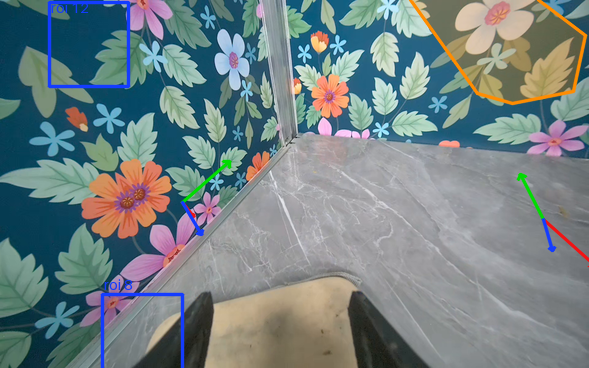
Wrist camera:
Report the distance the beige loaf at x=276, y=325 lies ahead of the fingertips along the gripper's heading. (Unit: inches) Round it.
1
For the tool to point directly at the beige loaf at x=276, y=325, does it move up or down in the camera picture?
down
